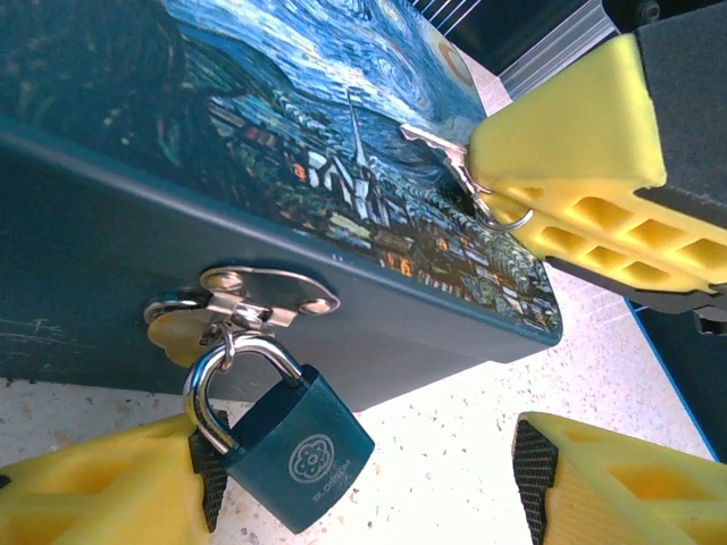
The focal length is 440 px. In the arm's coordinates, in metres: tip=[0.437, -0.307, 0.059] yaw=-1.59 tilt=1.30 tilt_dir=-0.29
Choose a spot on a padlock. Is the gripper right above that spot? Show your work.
Padlock: pixel (299, 449)
Going straight down, the gripper lands at: (369, 434)
Offset right in the image ≈ -0.016 m
Offset up in the image ≈ -0.006 m
Image right, in the arm's axes = (cos(yaw), sin(yaw)) = (cos(-1.59), sin(-1.59)) = (-0.019, -1.000)
Image up, in the arm's axes = (-sin(yaw), cos(yaw)) = (1.000, -0.019)
Move = offset right × image right + offset up × image up = -0.016 × (-0.019, -1.000) + (-0.006) × (1.000, -0.019) = (-0.006, 0.016) m
New position = tip + move = (0.437, -0.307) + (-0.006, 0.016) = (0.431, -0.291) m
Distance to move = √((-0.006)² + 0.016²) = 0.017 m
Lined up (within 0.02 m)? 0.017 < 0.02, so yes
